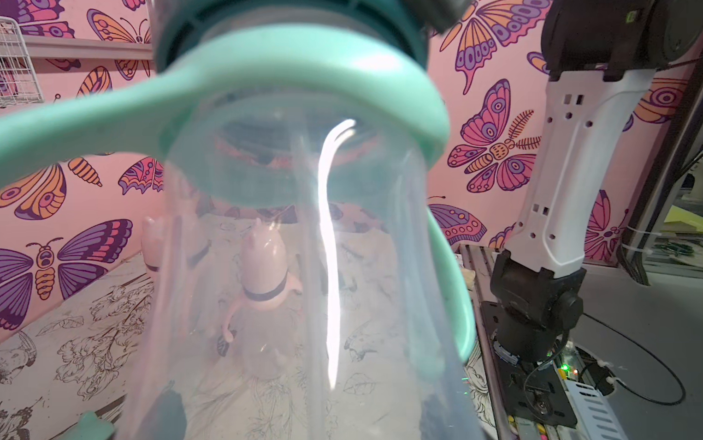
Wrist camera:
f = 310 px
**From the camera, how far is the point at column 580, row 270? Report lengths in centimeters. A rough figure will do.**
It's roughly 39 cm from the lens.

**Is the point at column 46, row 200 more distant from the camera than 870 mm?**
no

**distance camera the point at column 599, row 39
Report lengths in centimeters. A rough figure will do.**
Somewhere near 30 cm.

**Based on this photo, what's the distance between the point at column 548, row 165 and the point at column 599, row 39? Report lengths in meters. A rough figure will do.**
Straight line: 0.10 m.

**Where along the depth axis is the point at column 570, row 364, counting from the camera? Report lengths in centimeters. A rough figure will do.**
Close to 48 cm.

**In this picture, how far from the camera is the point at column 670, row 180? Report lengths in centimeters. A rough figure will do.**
Depth: 60 cm.

